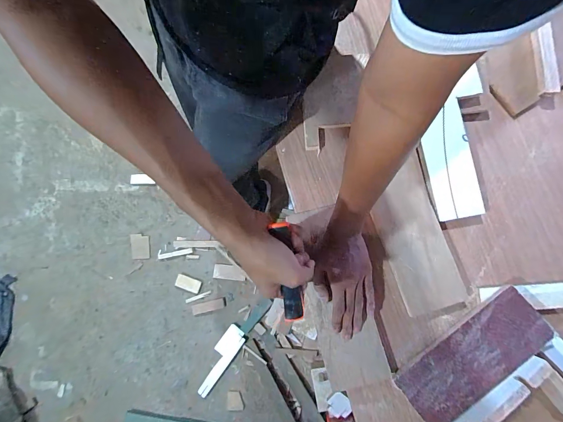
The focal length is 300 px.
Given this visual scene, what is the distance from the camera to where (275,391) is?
115.3 centimetres

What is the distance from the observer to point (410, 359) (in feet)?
1.590

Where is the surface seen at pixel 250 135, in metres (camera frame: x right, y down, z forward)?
(-0.052, -0.127, 0.506)

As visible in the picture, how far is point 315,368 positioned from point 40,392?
1048 mm

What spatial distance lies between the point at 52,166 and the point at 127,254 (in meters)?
0.533

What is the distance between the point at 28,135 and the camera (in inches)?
53.53

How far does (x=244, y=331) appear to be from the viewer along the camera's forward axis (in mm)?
1183

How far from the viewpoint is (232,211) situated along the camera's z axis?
0.294 meters

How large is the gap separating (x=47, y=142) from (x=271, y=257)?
1510 millimetres

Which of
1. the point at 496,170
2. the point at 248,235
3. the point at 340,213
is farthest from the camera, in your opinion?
the point at 496,170

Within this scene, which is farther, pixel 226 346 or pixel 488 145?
pixel 226 346

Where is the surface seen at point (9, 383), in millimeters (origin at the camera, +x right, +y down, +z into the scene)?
(-1015, 645, 1136)

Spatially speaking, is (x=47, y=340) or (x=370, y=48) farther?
(x=47, y=340)

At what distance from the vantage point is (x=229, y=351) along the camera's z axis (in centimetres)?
116.9

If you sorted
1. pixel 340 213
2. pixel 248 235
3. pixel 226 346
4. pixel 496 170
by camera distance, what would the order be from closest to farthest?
pixel 248 235 → pixel 340 213 → pixel 496 170 → pixel 226 346

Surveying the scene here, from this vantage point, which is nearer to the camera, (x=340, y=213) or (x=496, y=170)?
(x=340, y=213)

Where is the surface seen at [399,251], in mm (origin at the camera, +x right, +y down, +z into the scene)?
(199, 67, 507)

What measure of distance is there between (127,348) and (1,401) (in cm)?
42.6

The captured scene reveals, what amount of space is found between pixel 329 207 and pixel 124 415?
1.178 metres

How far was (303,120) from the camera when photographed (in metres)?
0.559

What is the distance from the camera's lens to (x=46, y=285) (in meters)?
1.253

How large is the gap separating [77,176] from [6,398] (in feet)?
2.822

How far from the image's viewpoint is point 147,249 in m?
1.261
